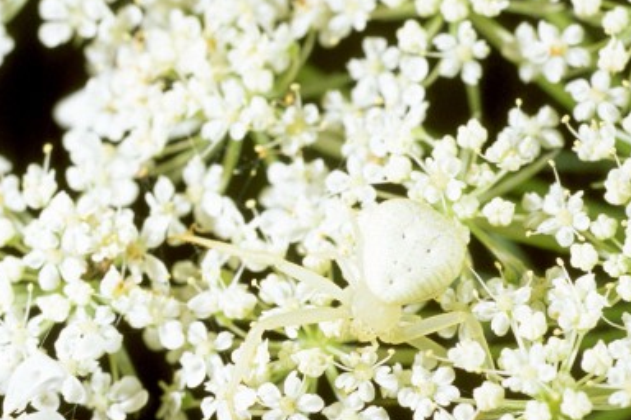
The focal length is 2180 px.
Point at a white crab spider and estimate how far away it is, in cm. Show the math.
Pixel: (372, 284)
Edge pixels: (237, 356), (467, 232)
Size in the image = √((467 - 237)² + (356 - 232)²) = 261 px
Physical size ≈ 1.5 cm
Depth = focal length × physical size / size in the image = 2180 × 1.5 / 261 = 12.5 cm
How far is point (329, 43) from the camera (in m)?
0.137
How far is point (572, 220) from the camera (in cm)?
12.3
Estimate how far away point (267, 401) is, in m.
0.122
